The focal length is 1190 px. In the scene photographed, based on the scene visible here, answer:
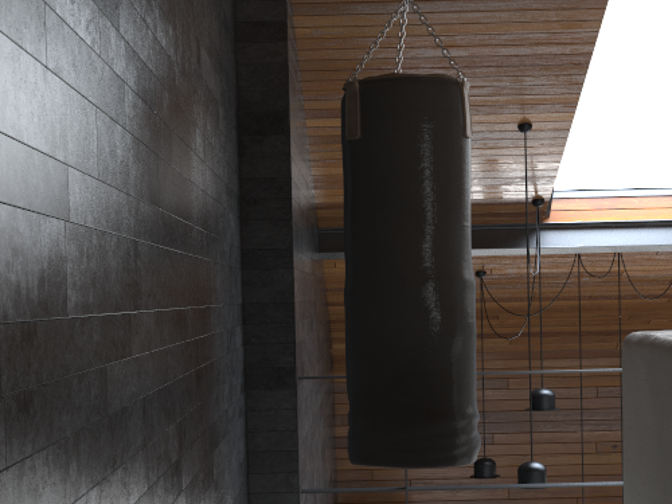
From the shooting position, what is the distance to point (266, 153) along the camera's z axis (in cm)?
491

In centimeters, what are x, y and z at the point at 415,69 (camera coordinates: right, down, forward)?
(38, -87, 572)

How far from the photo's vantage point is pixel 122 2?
227cm

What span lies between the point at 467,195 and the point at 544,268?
4188 millimetres

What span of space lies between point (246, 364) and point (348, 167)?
1.27 metres

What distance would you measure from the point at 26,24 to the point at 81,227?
376 mm

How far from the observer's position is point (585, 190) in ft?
24.3

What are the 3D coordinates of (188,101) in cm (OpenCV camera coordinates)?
(-39, -40, 324)

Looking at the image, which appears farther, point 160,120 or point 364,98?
point 364,98

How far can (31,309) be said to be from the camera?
4.96 ft

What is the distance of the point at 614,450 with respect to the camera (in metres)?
9.42

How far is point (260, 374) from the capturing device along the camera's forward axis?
4.88 m

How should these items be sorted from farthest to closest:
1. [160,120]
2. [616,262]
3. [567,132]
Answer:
[616,262] > [567,132] > [160,120]

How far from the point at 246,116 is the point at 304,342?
1.14m

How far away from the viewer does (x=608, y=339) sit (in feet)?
30.2

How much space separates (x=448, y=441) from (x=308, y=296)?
7.41 feet

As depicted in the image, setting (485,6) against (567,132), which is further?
(567,132)

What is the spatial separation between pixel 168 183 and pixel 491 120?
11.9 ft

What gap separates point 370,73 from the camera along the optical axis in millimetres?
5751

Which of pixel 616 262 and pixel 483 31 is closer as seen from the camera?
pixel 483 31

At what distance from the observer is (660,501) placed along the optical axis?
3.18m

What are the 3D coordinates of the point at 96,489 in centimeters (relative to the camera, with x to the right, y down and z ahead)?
(-38, 37, 186)

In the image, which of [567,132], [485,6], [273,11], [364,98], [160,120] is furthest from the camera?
[567,132]
